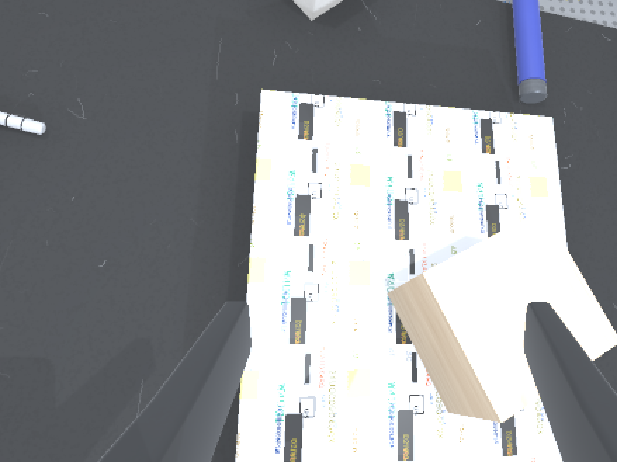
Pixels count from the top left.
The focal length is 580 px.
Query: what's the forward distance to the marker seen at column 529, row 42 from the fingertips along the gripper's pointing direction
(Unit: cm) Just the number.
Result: 24.6
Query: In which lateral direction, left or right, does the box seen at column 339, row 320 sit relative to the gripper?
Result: left
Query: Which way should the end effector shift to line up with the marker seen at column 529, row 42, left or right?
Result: right
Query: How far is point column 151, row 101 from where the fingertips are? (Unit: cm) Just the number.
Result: 22.8
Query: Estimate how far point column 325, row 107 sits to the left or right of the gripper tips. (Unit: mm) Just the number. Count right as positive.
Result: -34
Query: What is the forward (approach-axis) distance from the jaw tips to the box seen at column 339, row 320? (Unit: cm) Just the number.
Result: 10.3
